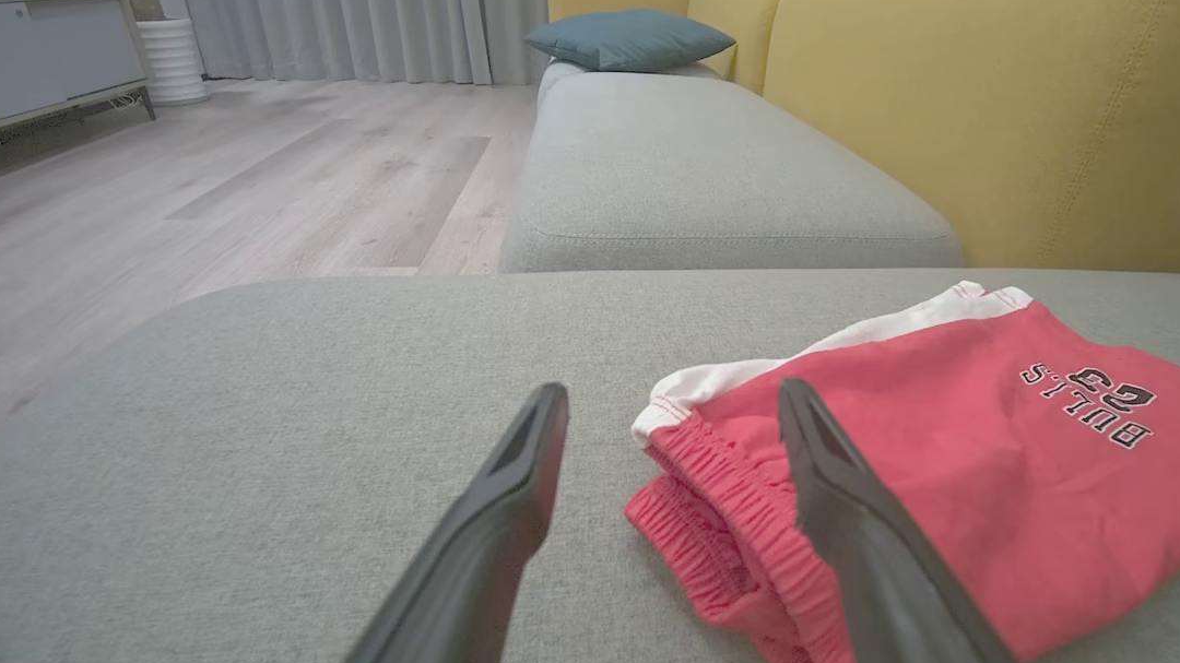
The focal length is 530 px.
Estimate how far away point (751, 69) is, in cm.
155.1
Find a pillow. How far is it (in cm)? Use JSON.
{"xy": [642, 39], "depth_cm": 150.5}
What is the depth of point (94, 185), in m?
1.518
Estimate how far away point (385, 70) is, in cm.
318.4
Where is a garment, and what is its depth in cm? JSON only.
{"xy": [1060, 449], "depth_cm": 22.9}
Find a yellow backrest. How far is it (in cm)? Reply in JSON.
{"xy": [1075, 78], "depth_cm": 54.4}
